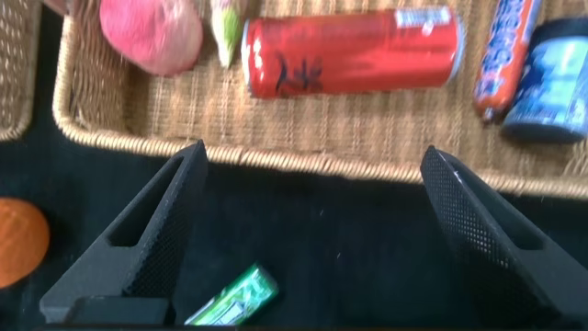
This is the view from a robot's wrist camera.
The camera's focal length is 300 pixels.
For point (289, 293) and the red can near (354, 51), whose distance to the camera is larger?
point (289, 293)
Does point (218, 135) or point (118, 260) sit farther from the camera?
point (218, 135)
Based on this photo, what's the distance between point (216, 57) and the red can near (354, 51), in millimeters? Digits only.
124
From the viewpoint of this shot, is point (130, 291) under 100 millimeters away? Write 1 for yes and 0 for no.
1
